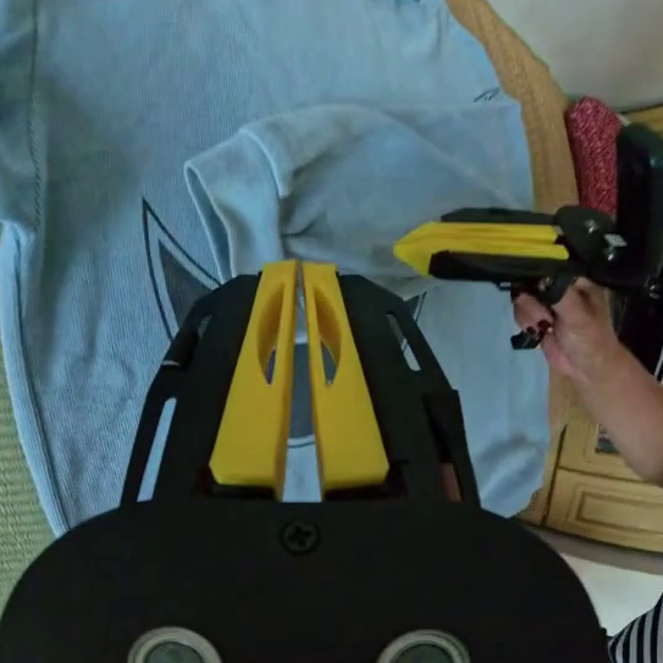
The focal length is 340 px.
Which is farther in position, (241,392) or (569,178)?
(569,178)

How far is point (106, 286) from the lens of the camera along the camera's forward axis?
176 millimetres

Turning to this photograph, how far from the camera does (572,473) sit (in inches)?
51.10

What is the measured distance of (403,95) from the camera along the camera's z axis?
319mm

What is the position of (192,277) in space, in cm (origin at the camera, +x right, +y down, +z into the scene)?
(-9.0, -3.3, 20.9)

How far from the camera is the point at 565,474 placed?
4.346 ft

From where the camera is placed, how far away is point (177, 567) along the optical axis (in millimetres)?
46

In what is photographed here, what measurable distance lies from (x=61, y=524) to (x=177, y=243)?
0.670 ft

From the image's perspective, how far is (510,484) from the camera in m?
0.510

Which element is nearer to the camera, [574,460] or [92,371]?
[92,371]

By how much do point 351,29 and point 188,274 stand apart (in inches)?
11.87

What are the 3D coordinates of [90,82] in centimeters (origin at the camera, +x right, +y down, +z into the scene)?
(-15.1, -15.2, 14.3)

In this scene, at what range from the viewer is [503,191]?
1.473ft

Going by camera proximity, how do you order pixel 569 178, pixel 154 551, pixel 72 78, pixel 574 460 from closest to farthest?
pixel 154 551 < pixel 72 78 < pixel 569 178 < pixel 574 460

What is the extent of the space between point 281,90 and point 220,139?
2.94 inches

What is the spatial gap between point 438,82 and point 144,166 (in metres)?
0.386

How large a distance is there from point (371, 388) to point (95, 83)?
237mm

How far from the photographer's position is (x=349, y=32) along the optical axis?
0.265 meters

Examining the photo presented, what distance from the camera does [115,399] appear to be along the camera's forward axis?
0.186 m

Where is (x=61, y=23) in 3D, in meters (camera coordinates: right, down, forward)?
(-0.174, -0.194, 0.116)

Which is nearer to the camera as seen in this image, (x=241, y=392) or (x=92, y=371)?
(x=241, y=392)

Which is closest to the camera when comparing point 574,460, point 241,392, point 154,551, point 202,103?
point 154,551

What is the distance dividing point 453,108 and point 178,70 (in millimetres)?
352
